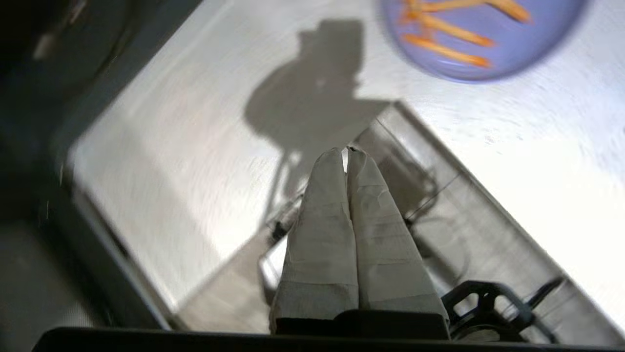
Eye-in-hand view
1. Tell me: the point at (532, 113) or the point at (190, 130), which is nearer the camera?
the point at (532, 113)
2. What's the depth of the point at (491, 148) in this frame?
around 34.6 cm
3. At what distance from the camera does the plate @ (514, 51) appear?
around 32.3 cm
